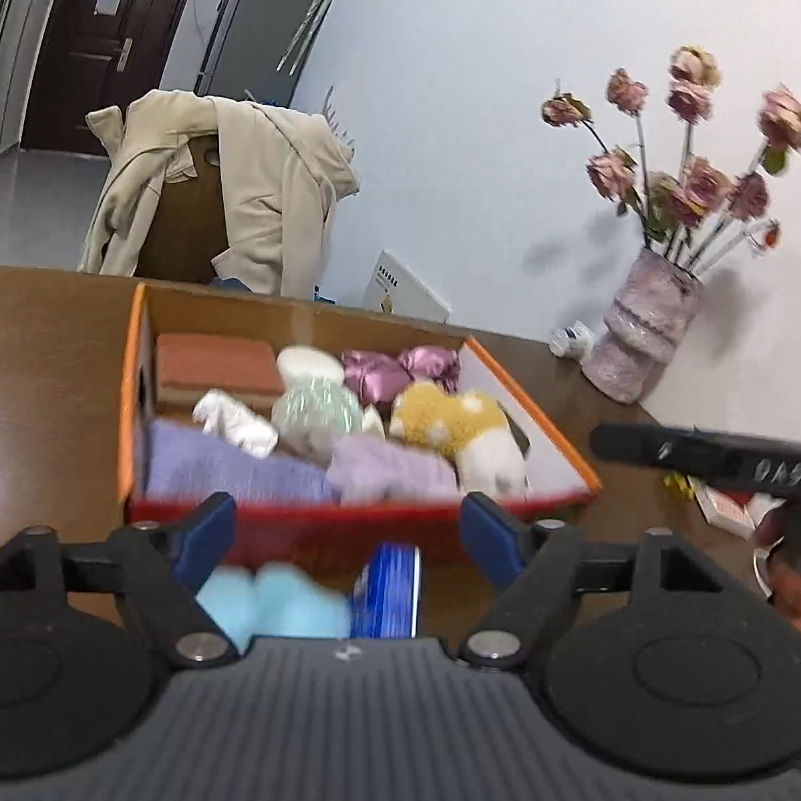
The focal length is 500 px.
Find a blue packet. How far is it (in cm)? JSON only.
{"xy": [383, 600], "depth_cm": 22.5}
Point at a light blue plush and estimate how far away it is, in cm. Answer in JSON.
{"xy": [283, 603], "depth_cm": 22.5}
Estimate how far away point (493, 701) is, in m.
0.048
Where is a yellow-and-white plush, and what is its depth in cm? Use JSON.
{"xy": [465, 428], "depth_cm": 40.3}
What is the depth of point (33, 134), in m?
3.372
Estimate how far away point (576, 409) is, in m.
0.646
